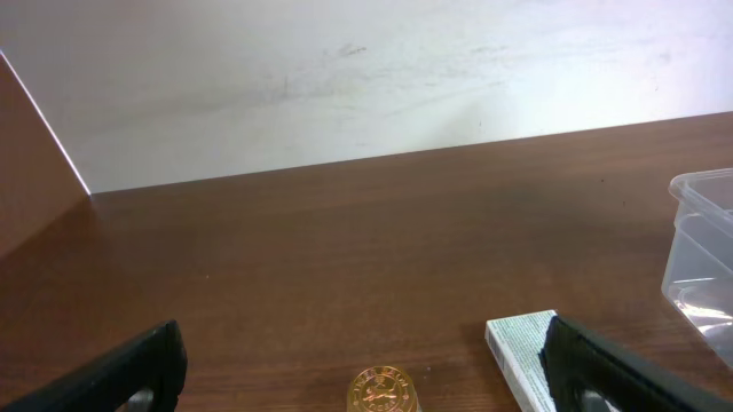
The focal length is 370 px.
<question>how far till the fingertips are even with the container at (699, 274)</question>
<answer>Roughly 0.139 meters ahead of the tips.</answer>
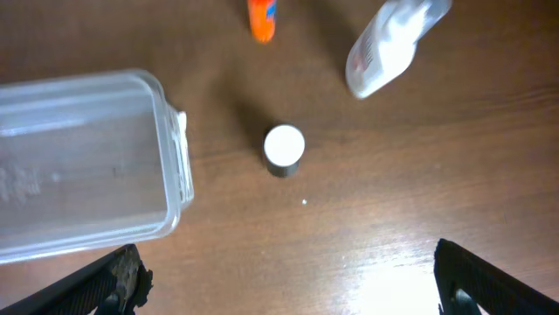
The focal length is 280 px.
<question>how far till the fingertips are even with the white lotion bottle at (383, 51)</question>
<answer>Roughly 0.176 meters ahead of the tips.</answer>
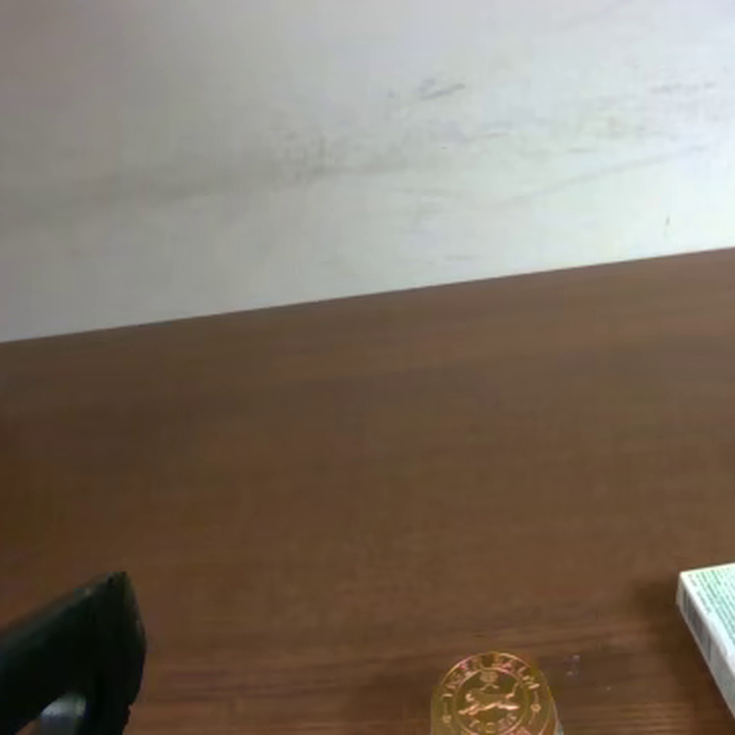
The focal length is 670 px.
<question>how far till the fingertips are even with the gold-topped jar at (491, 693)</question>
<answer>Roughly 0.070 meters ahead of the tips.</answer>
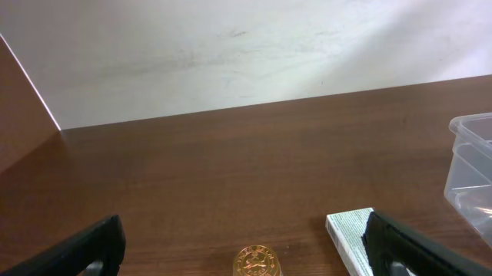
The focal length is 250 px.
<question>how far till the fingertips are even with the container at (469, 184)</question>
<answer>Roughly 0.137 meters ahead of the tips.</answer>
